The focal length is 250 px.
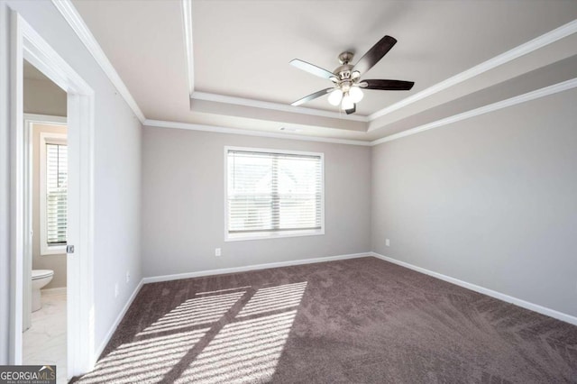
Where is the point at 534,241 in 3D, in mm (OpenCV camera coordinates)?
(2763, 553, 2762)

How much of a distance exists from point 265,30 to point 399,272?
3.92 metres

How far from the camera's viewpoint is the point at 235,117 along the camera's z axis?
349 centimetres

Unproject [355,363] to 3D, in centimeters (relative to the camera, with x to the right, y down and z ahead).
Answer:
(52, 134, 191)

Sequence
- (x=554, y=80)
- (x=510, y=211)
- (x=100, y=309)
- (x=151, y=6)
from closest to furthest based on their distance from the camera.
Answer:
1. (x=151, y=6)
2. (x=100, y=309)
3. (x=554, y=80)
4. (x=510, y=211)

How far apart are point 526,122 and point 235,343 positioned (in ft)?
12.8

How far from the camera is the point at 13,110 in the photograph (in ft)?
3.39

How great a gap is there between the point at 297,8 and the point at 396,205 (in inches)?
147

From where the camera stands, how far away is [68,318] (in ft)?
5.76

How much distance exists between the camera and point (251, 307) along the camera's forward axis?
2844 millimetres

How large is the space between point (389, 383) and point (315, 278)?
208 cm

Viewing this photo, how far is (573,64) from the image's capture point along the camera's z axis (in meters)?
2.12

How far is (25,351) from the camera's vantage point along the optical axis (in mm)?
2064

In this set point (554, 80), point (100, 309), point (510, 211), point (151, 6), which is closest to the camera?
point (151, 6)

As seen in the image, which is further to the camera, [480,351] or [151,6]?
[480,351]

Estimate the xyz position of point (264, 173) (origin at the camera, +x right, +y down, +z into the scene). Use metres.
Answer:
(-0.42, -0.33, 4.37)

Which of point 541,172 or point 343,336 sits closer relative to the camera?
point 343,336

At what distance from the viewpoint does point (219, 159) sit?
157 inches

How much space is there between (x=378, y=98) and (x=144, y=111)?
10.5ft

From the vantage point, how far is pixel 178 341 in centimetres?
219

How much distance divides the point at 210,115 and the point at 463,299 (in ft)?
13.3

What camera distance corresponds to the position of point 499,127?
307cm

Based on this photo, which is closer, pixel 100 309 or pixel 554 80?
pixel 100 309
